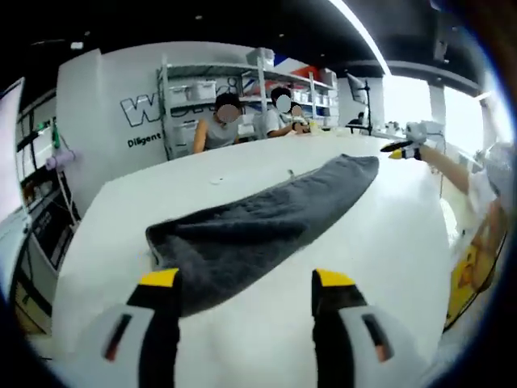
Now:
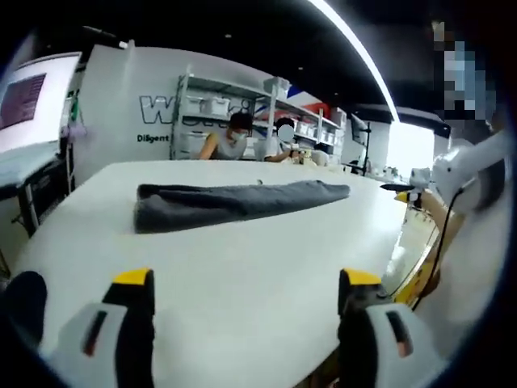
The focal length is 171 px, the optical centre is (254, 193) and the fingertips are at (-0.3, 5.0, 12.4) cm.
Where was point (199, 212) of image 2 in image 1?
[247, 252]
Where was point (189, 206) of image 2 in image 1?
[227, 244]
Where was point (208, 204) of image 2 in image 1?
[257, 239]
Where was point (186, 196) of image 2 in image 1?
[218, 229]
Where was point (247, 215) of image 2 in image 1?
[308, 234]
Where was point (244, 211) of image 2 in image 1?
[301, 231]
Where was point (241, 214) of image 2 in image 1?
[298, 236]
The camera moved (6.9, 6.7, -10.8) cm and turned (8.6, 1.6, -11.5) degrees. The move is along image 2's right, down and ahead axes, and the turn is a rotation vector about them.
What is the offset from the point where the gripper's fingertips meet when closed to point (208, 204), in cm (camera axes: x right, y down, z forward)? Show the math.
Match in image 1: (257, 239)
Lens distortion: small
Without the rotation = (257, 239) rotated by (-8.6, -1.6, 11.5) degrees = (240, 267)
Parallax in y = 267 - 204 = 63 px
Pixels from centre = 267 - 193 = 74 px
Depth = (focal length * move down - pixels from centre * move ahead) / parallax = (171 * 6.7 - 74 * (-10.8)) / 63 = (1145.7 - (-799.2)) / 63 = 1944.9 / 63 = 30.9 cm
Right of the camera ≈ -8.6 cm
Down from the camera ≈ 2.0 cm
From the fingertips = (right, down, depth) - fingertips = (-8.6, 2.0, 30.9) - (-0.3, 5.0, 12.4) = (-8.3, -3.0, 18.5) cm
If I closed now, would that point be between the fingertips? no
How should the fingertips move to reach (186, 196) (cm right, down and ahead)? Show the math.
Match in image 1: (218, 229)
Lens distortion: small
Without the rotation = (218, 229) rotated by (-8.6, -1.6, 11.5) degrees = (202, 248)
Parallax in y = 248 - 196 = 52 px
Pixels from centre = 248 - 193 = 55 px
Depth = (focal length * move down - pixels from centre * move ahead) / parallax = (171 * 6.7 - 55 * (-10.8)) / 52 = (1145.7 - (-594)) / 52 = 1739.7 / 52 = 33.5 cm
Right of the camera ≈ -14.1 cm
Down from the camera ≈ 0.4 cm
From the fingertips = (right, down, depth) - fingertips = (-14.1, 0.4, 33.5) - (-0.3, 5.0, 12.4) = (-13.8, -4.6, 21.1) cm
If I closed now, would that point be between the fingertips? no
